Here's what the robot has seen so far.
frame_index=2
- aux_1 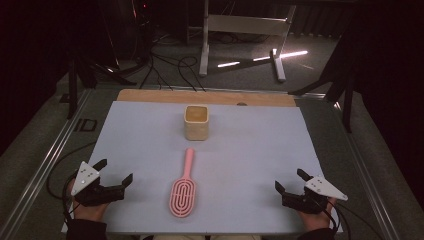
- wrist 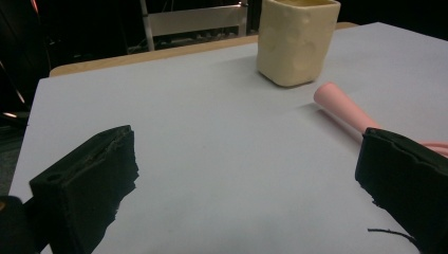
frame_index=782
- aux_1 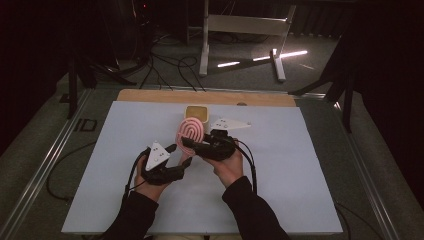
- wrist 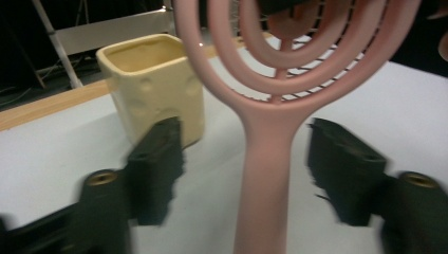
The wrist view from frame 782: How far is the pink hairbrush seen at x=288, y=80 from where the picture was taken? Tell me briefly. The depth is 84 millimeters.
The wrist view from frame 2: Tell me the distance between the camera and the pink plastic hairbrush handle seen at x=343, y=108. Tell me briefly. It's 259 millimeters away.
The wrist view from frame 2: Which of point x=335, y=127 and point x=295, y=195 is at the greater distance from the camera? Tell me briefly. Probably point x=335, y=127.
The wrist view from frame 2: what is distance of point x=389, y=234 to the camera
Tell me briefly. It's roughly 176 millimeters from the lens.
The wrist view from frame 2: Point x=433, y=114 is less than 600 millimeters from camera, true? Yes
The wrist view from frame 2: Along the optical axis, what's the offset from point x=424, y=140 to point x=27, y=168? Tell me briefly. Depth difference is -40 millimeters.
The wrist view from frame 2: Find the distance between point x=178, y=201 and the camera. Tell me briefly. I'd say 195 millimeters.
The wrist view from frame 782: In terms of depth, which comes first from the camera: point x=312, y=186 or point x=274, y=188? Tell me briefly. Point x=274, y=188.
